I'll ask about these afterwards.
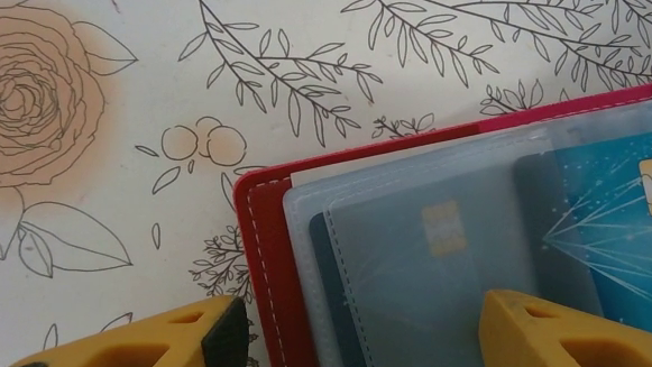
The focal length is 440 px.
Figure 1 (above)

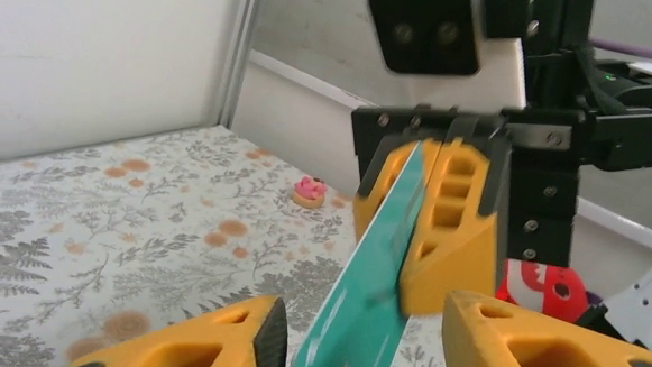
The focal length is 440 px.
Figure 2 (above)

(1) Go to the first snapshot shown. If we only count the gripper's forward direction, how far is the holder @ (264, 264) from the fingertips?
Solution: approx. 0.2 inches
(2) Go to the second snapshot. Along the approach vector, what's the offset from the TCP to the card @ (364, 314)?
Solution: approx. 0.6 inches
